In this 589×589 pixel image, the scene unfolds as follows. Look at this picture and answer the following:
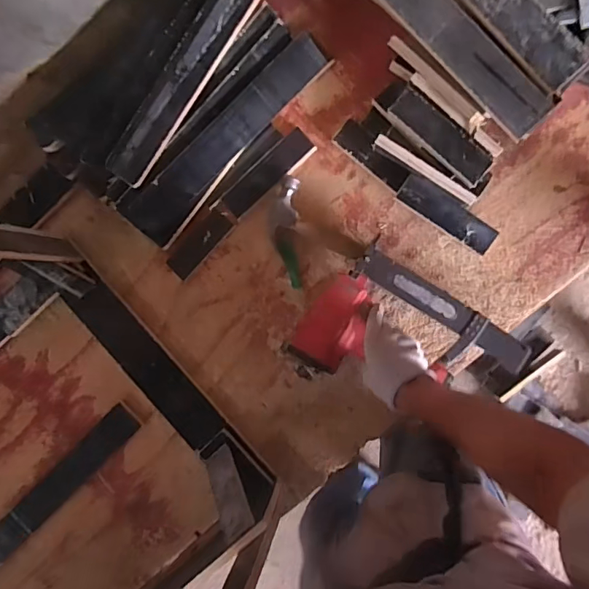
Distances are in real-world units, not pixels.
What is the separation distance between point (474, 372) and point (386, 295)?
0.749 metres

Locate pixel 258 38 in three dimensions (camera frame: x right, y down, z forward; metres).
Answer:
(-0.057, -0.403, 0.742)

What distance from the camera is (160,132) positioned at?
0.759 metres

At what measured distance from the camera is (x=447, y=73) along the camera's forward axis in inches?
26.76

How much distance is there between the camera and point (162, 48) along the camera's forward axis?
74.0cm

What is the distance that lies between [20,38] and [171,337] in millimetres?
521

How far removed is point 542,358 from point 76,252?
123.2 centimetres

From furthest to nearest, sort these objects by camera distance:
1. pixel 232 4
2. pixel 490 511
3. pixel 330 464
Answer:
pixel 330 464 → pixel 232 4 → pixel 490 511

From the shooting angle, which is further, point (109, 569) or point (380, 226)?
point (109, 569)

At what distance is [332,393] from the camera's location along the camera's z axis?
2.673 feet

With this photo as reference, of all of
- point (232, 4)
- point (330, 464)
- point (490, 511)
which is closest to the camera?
point (490, 511)

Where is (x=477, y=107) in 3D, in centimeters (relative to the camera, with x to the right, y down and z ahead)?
(26.4, -26.9, 67.9)

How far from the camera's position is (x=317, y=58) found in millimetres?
756

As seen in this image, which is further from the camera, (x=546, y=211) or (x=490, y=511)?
(x=546, y=211)

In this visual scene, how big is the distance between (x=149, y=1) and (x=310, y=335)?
2.117 feet

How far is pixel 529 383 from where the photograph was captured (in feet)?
4.472

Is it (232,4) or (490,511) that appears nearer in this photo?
(490,511)

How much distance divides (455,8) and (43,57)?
0.657 meters

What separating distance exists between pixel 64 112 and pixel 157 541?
0.757 m

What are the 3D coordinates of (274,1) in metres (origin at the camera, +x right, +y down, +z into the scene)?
(-0.035, -0.507, 0.816)

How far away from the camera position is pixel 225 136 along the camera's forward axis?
2.511ft

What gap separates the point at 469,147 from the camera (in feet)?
2.314

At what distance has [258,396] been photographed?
2.705 feet
